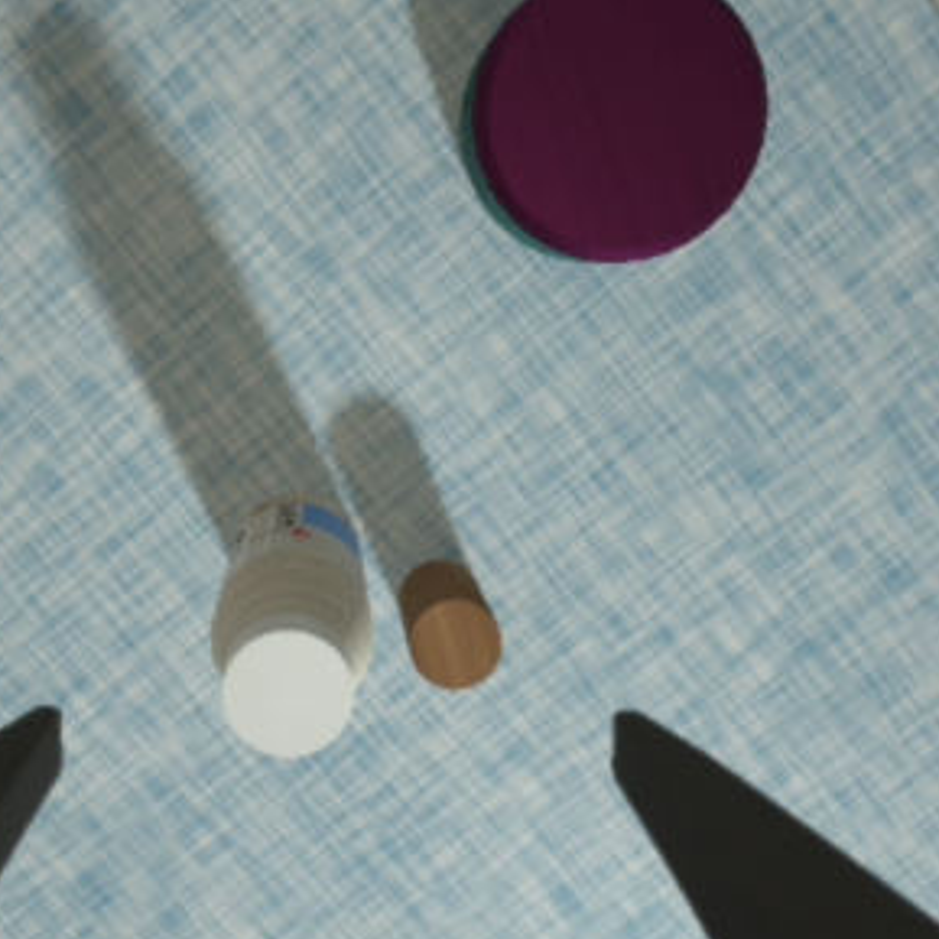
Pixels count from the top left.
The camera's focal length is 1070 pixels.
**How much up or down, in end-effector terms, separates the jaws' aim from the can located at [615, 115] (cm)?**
11.3 cm up

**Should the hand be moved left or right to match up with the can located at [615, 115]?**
right

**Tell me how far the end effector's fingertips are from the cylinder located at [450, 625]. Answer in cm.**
17.0 cm

